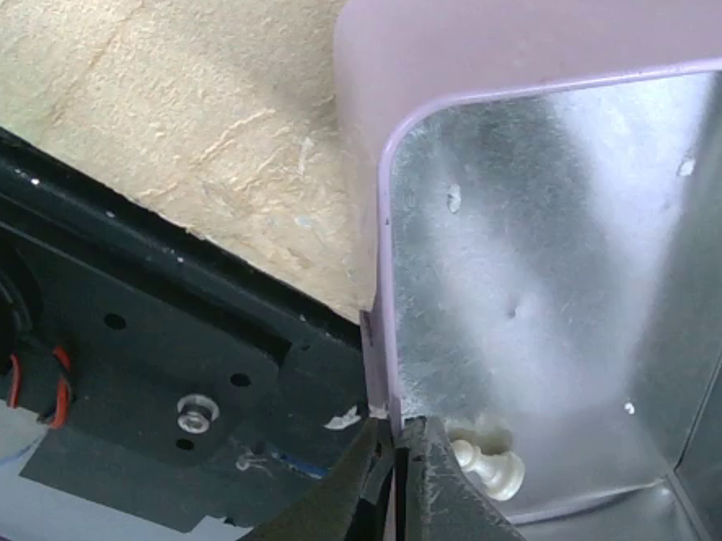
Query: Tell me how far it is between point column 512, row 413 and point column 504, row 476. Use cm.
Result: ~2.5 centimetres
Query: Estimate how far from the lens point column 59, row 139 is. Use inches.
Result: ~7.4 inches
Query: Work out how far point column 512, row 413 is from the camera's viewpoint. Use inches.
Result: ~8.4 inches
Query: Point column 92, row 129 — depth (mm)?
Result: ~185 millimetres
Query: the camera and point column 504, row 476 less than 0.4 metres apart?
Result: yes
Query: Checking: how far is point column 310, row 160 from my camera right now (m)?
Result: ~0.184 metres
